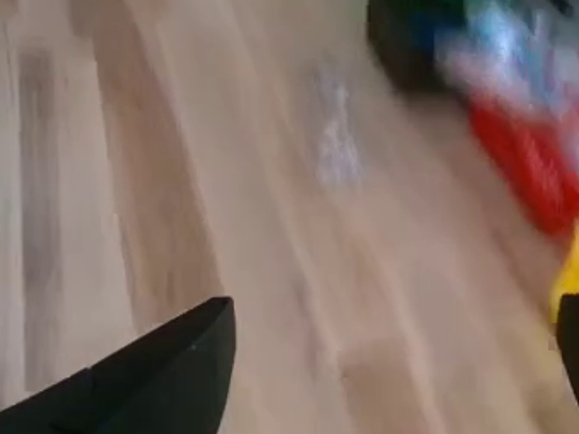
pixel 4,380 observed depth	236 mm
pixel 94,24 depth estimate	405 mm
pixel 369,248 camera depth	324 mm
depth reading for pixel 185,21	435 mm
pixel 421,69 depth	408 mm
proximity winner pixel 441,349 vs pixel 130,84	Pixel 441,349
